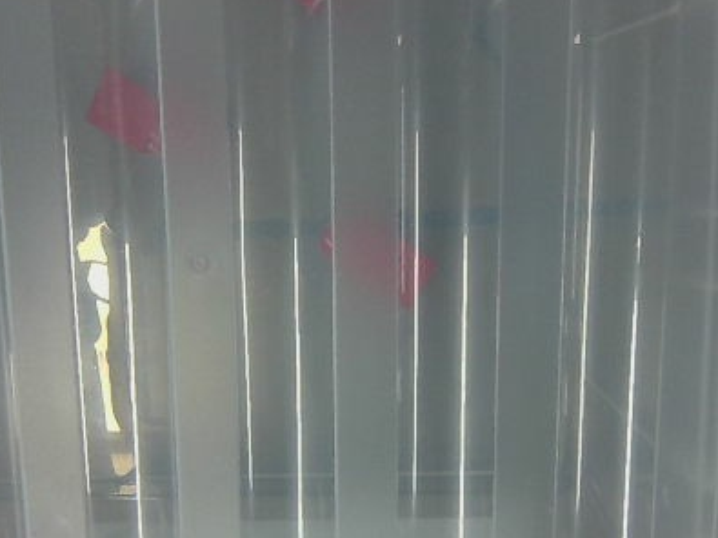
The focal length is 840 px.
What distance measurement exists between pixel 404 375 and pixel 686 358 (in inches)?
4.11

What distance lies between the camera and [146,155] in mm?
305

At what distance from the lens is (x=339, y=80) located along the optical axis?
0.969ft

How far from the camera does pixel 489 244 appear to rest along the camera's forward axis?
0.299m

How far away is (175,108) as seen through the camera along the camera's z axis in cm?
30.2

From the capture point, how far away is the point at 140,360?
1.040ft

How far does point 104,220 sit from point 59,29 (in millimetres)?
67

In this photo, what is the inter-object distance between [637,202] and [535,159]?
0.131 ft

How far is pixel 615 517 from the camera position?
0.311 meters

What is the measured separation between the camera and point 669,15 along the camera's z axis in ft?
0.930

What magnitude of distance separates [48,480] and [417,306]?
155 millimetres

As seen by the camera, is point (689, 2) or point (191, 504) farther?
point (191, 504)

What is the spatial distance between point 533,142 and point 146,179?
0.451 ft

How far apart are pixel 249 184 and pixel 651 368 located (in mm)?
161

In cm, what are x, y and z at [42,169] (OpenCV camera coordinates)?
(-11.1, -3.5, 30.9)

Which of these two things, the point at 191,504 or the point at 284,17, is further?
the point at 191,504

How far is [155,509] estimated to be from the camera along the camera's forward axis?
0.325 meters

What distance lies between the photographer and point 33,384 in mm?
322

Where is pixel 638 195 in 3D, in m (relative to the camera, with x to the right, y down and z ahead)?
(0.100, -0.026, 0.293)

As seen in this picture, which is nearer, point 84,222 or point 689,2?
point 689,2

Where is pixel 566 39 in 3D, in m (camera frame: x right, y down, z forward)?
(0.071, -0.080, 0.287)
